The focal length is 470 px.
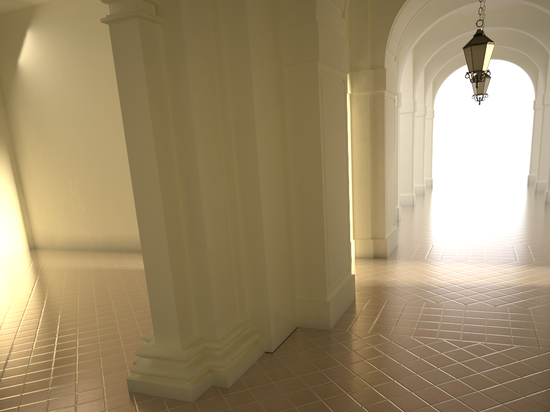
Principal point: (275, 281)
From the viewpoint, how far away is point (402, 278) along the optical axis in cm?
904

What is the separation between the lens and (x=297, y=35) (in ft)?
19.1

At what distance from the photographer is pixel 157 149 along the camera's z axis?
4.70 m

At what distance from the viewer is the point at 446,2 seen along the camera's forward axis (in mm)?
13375

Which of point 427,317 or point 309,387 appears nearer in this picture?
point 309,387

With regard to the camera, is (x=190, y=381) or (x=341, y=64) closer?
(x=190, y=381)

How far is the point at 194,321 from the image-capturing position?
546 centimetres

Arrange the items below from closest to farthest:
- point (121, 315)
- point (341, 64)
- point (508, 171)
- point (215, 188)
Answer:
point (215, 188)
point (341, 64)
point (121, 315)
point (508, 171)

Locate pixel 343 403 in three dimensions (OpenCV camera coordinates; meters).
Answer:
(0.70, 1.26, 4.81)

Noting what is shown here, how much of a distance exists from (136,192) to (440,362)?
12.9 ft

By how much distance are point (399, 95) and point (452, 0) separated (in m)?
2.79

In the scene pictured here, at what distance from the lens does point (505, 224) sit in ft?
44.8

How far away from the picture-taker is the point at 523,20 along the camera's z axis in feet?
52.2

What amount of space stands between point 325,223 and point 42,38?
36.4 feet

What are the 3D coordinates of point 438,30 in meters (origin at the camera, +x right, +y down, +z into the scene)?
(5.88, -9.05, 16.95)

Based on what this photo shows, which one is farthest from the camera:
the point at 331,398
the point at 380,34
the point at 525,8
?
the point at 525,8

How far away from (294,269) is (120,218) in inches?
330

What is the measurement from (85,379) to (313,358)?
281 centimetres

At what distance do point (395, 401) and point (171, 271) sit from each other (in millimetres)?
2691

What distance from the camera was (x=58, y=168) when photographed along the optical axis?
545 inches

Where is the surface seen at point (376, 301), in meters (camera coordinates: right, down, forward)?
(1.68, 0.35, 7.81)

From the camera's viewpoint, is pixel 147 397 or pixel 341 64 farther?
pixel 341 64

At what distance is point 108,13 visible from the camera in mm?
11830
